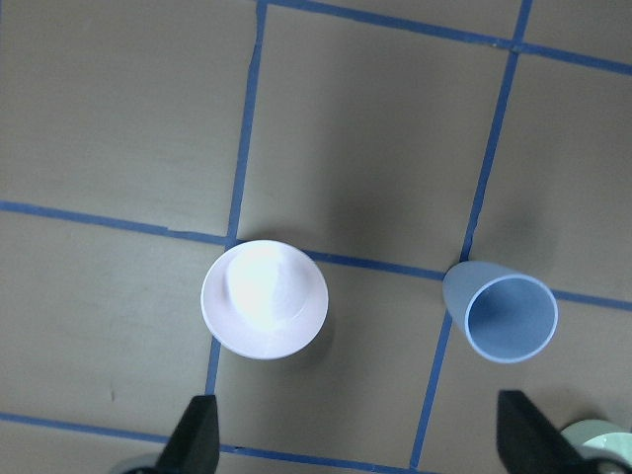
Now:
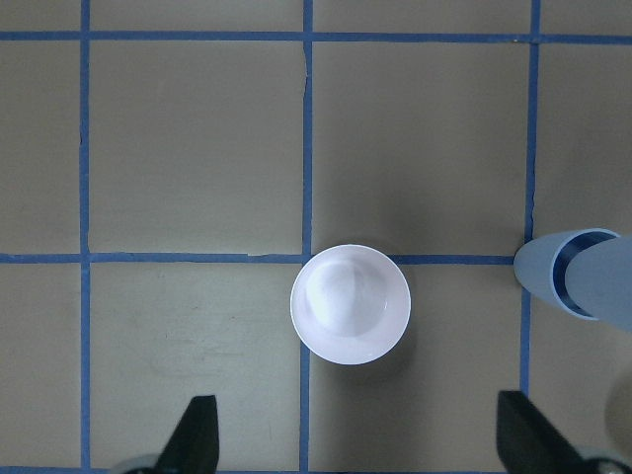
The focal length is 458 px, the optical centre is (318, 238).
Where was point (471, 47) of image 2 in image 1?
[447, 41]
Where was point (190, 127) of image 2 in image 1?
[117, 77]
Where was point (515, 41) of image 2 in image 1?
[494, 46]
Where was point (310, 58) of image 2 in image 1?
[262, 23]
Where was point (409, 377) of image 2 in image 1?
[317, 372]
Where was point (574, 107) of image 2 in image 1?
[541, 129]
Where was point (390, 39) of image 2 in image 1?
[359, 15]
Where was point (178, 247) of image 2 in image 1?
[93, 208]
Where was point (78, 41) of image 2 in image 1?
out of view
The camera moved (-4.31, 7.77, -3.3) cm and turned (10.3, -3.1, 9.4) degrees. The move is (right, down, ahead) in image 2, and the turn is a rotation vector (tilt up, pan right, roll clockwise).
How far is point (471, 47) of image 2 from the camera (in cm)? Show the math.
Match in image 1: (447, 41)
Lens distortion: small
Without the rotation = (447, 41) rotated by (-10.3, 3.1, -9.4) degrees = (439, 111)
Shift in y = 111 - 47 = 64 px
Pixels from centre = 111 - 238 = -127 px
Depth = (focal length * move down - pixels from centre * move ahead) / shift = (458 * 7.77 - (-127) * (-3.3)) / 64 = (3558.66 - 419.1) / 64 = 3139.56 / 64 = 49.1 cm
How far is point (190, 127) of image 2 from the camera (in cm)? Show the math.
Match in image 1: (117, 77)
Lens distortion: small
Without the rotation = (117, 77) rotated by (-10.3, 3.1, -9.4) degrees = (137, 197)
Shift in y = 197 - 127 = 70 px
Pixels from centre = 197 - 238 = -41 px
Depth = (focal length * move down - pixels from centre * move ahead) / shift = (458 * 7.77 - (-41) * (-3.3)) / 70 = (3558.66 - 135.3) / 70 = 3423.36 / 70 = 48.9 cm
